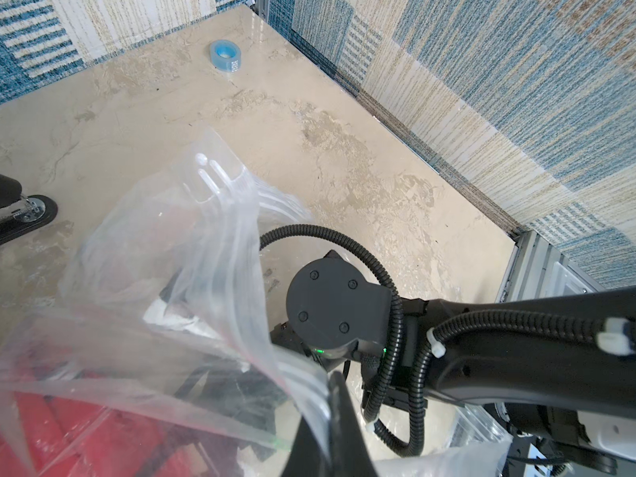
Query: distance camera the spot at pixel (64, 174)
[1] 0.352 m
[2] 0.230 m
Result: [1] 0.352 m
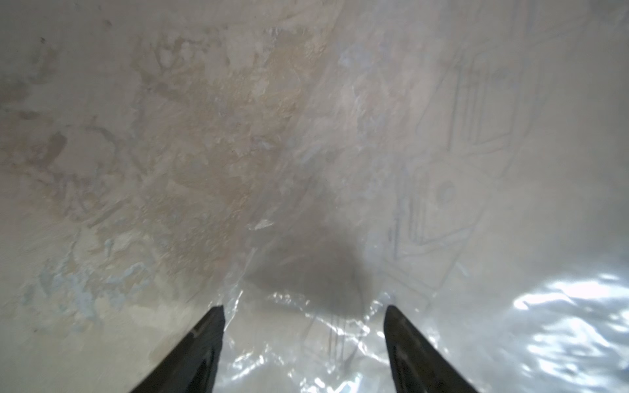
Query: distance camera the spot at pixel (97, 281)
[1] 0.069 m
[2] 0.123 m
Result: [2] 0.123 m
